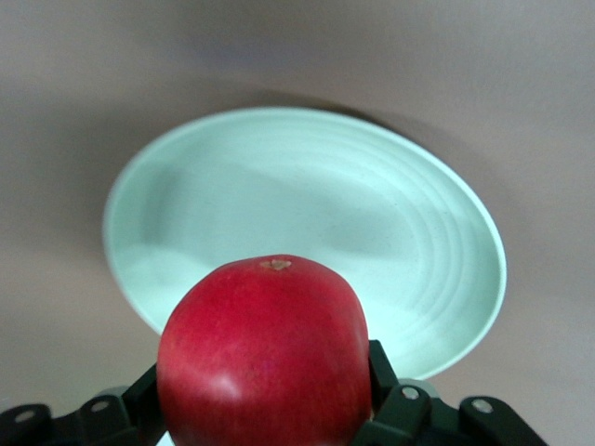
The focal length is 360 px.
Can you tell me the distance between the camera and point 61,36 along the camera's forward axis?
0.531 ft

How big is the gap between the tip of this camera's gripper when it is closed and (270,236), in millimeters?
66

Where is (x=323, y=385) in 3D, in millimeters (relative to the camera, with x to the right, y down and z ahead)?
(7, 46, 103)

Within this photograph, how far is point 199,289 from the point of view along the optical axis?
126mm

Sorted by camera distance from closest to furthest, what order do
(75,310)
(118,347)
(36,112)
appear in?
(36,112) → (75,310) → (118,347)

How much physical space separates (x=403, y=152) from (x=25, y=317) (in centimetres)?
35.1

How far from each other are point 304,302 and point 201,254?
120mm

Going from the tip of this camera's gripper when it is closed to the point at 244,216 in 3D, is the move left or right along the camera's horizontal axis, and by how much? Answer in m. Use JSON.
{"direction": "left", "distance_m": 0.020}

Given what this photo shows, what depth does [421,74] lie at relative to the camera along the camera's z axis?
0.148m

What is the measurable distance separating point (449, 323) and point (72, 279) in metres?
0.270

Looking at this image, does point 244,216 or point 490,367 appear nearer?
point 244,216

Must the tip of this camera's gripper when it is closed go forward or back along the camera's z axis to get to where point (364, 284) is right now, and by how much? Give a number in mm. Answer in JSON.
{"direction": "forward", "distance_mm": 50}

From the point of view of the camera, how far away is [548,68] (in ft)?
0.456

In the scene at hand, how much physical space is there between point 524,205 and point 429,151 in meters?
0.057

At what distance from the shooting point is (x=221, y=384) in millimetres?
100

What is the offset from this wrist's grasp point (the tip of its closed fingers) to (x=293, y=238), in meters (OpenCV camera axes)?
(0.007, -0.052, 0.037)

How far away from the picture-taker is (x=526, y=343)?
235 millimetres

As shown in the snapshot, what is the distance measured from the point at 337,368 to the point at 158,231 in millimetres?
143

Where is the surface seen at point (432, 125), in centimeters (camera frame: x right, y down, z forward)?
(5.9, -4.4, 15.9)

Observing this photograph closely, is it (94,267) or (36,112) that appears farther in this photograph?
(94,267)

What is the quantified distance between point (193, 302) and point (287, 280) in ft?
0.107

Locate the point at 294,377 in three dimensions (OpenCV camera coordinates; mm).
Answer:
(-2, 43, 101)

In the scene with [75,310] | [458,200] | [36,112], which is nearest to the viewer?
[458,200]

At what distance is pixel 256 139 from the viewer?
0.166 metres

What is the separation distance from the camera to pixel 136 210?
0.647 ft

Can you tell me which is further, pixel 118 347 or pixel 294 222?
pixel 118 347

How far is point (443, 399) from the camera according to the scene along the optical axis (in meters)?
0.289
